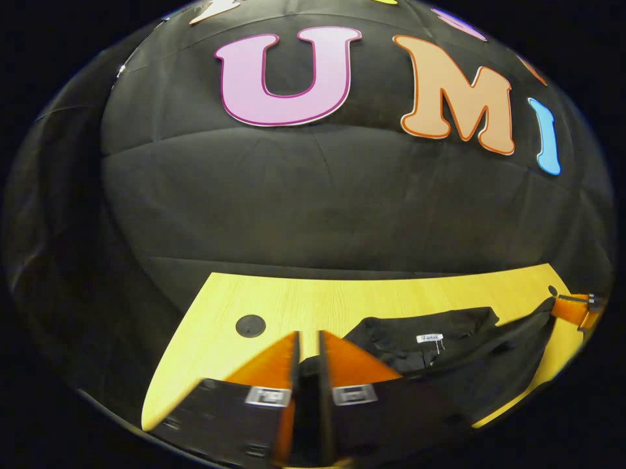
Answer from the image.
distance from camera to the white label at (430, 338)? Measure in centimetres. roughly 25 centimetres
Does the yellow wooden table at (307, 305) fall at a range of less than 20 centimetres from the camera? no
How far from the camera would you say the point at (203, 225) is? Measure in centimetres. roughly 41 centimetres
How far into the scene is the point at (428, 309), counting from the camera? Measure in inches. roughly 13 inches
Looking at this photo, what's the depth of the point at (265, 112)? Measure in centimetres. roughly 30 centimetres
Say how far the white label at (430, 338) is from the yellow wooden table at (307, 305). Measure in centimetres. roughly 22 centimetres
